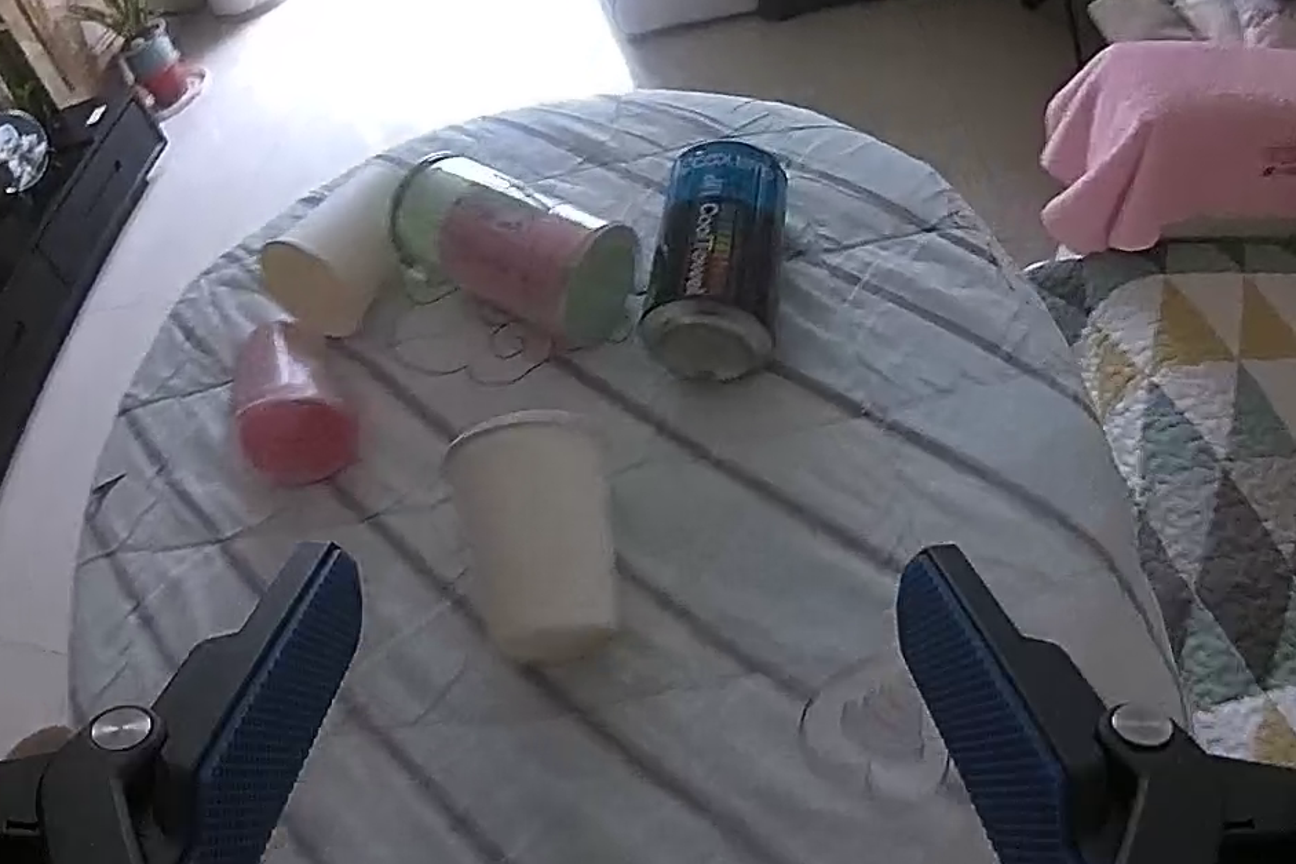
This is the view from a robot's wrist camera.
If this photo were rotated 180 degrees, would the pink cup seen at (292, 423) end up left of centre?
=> No.
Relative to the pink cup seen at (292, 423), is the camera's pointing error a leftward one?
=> No.
